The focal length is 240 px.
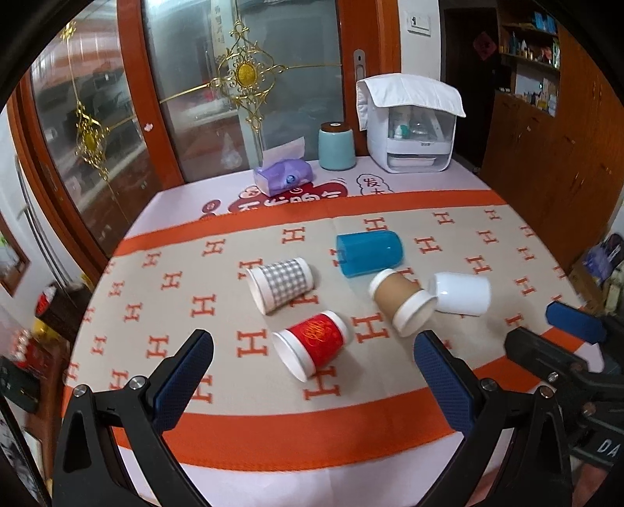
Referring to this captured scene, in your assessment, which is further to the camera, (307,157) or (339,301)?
(307,157)

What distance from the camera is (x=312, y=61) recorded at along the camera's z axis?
53.8 centimetres

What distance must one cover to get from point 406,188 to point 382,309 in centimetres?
40.9

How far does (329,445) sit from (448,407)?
223mm

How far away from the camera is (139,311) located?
1.241 ft

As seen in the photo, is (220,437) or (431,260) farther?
(431,260)

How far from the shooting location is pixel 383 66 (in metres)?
0.533

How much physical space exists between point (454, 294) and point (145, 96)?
956mm

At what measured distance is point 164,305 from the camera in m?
0.385

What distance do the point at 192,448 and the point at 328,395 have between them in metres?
0.202

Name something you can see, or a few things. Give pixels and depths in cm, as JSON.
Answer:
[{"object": "checked cup", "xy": [281, 285], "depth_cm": 33.3}, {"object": "brown cup", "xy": [402, 302], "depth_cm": 28.8}, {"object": "red cup", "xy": [312, 343], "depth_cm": 26.1}, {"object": "white cup", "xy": [462, 293], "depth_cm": 29.8}, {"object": "blue cup", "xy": [369, 252], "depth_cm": 36.8}]

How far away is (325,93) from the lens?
2.052 feet

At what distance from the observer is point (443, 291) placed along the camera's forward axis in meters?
0.305

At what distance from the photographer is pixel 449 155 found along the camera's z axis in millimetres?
609

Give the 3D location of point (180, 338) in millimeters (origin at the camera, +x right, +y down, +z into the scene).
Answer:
(-212, 121, 337)

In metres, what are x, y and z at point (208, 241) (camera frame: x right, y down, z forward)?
(-0.226, -0.050, 0.497)

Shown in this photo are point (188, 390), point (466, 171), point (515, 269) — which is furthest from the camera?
point (466, 171)

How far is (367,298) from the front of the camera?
0.366 metres
